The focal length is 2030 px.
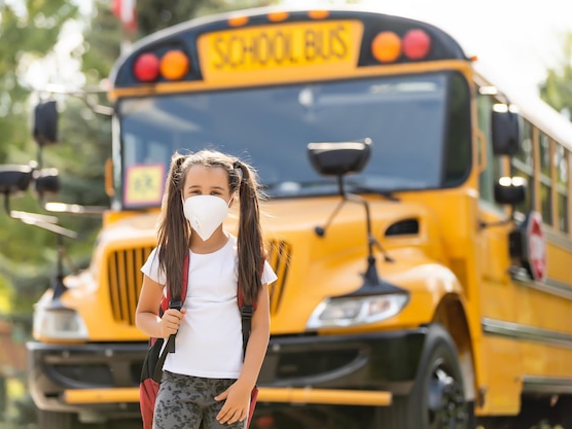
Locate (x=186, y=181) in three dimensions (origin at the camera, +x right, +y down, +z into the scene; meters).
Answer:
(-0.25, -0.08, 5.05)

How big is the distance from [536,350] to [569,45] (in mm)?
32324

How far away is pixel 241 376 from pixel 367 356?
3130 millimetres

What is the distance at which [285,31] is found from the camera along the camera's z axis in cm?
972

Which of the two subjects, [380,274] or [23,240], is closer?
[380,274]

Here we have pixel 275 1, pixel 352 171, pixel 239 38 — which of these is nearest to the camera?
pixel 352 171

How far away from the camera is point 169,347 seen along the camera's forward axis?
5003 millimetres

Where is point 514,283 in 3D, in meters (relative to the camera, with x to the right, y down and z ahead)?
(1.17, 0.35, 10.37)

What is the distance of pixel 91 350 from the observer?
8.66 m

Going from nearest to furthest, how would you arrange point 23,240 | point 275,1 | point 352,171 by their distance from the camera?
point 352,171 → point 275,1 → point 23,240

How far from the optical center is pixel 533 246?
10453mm

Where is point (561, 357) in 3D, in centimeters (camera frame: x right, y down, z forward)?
(161, 83, 1185)

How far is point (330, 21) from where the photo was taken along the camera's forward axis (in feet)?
31.6

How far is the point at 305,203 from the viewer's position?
9.21 m

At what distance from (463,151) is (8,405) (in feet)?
43.8

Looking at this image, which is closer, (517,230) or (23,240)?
(517,230)

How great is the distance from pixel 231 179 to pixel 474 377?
429 centimetres

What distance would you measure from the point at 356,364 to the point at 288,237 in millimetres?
680

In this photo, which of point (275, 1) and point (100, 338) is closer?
point (100, 338)

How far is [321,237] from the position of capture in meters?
8.57

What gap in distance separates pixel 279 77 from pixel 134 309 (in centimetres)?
161

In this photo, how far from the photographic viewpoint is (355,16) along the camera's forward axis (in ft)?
31.3

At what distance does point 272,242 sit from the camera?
27.5 feet
